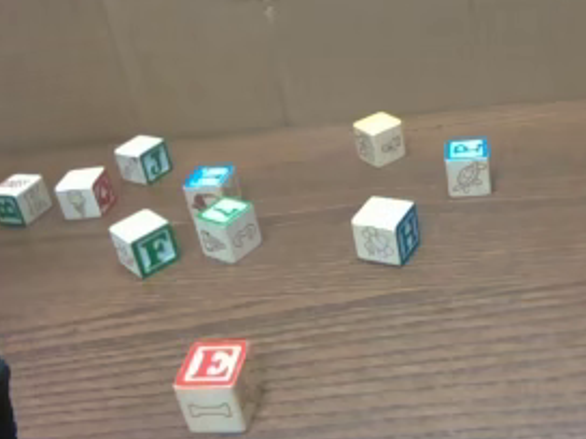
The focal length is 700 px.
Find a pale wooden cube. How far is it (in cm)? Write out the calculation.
Position in the image: (218, 384)
Edges: (218, 341), (218, 431)
Apparent size = 431 - 341 = 90 px
Real size: about 4.2 cm
Distance = focal length * real size / apparent size = 700 * 4.2 / 90 = 32.7 cm
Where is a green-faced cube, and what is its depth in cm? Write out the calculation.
Position in the image: (141, 233)
Edges: (131, 215), (158, 269)
Apparent size = sqrt((158 - 131)^2 + (269 - 215)^2) = 60 px
Real size: about 4.0 cm
Distance = focal length * real size / apparent size = 700 * 4.0 / 60 = 46.7 cm
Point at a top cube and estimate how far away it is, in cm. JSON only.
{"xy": [380, 147], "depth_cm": 54.8}
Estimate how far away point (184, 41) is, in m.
0.626
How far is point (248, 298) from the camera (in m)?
0.426
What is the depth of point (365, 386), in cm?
34.8
